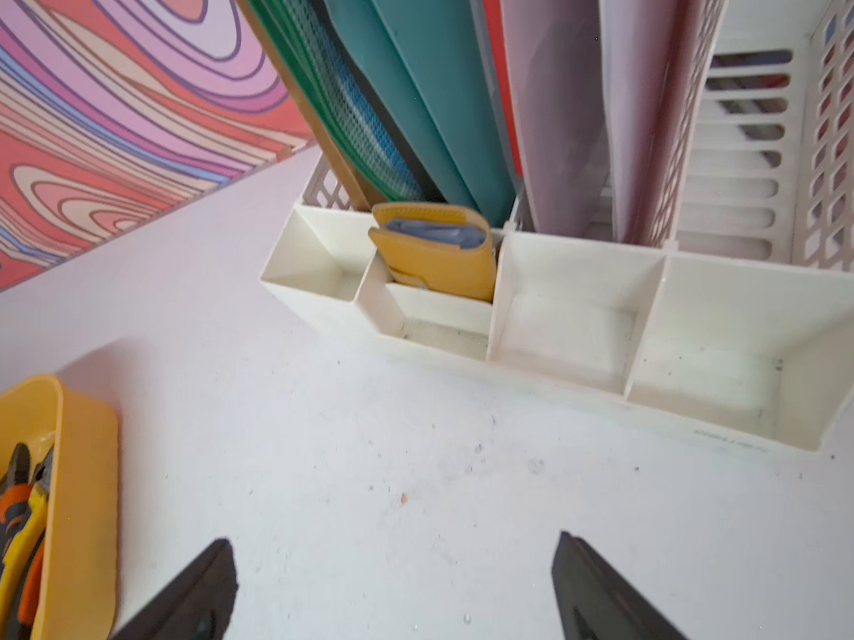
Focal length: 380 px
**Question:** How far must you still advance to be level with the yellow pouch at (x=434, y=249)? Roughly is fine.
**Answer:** 15 cm or so.

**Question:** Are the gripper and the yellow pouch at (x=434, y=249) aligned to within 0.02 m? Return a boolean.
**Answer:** False

